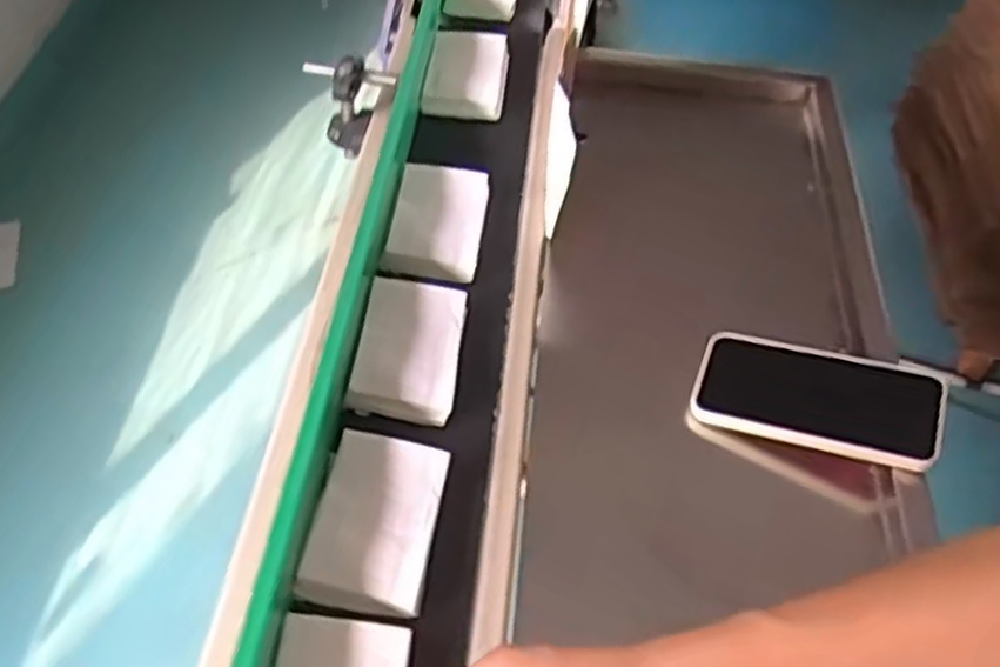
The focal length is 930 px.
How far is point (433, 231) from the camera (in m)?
0.718
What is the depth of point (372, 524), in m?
0.541
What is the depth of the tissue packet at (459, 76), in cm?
87.7
